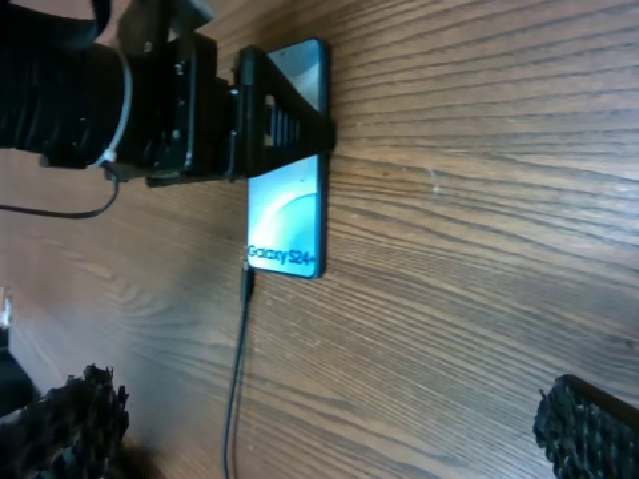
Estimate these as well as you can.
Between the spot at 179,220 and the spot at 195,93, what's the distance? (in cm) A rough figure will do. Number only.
23
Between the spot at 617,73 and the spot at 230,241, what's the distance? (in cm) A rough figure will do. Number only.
28
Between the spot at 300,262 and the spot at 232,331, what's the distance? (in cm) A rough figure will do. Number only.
11
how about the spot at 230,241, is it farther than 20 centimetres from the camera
yes
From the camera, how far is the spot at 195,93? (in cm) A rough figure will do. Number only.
20
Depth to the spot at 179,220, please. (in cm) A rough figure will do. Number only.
42
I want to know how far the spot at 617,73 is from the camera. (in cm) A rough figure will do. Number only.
17
